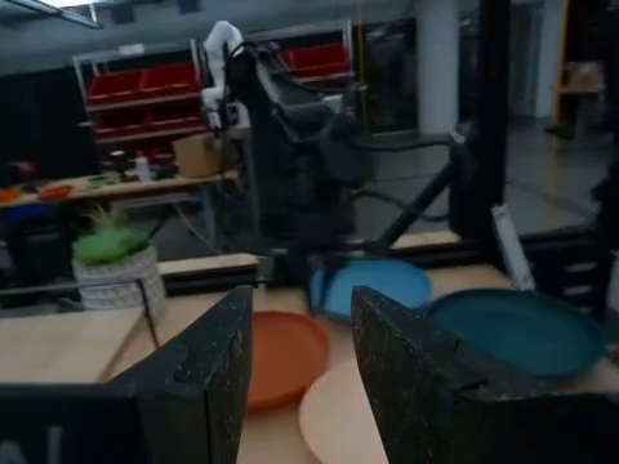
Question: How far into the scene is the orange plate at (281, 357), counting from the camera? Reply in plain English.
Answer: The orange plate at (281, 357) is at a depth of 0.55 m.

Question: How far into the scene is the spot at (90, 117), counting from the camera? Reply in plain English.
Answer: The spot at (90, 117) is at a depth of 3.37 m.

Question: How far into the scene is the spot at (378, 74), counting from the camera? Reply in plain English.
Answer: The spot at (378, 74) is at a depth of 4.45 m.

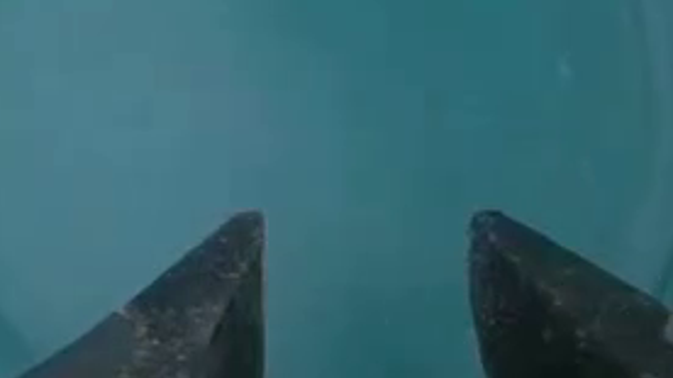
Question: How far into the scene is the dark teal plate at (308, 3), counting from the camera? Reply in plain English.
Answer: The dark teal plate at (308, 3) is at a depth of 0.20 m.

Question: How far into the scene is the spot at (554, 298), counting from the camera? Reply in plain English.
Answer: The spot at (554, 298) is at a depth of 0.08 m.

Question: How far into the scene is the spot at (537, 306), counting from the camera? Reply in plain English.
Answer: The spot at (537, 306) is at a depth of 0.09 m.

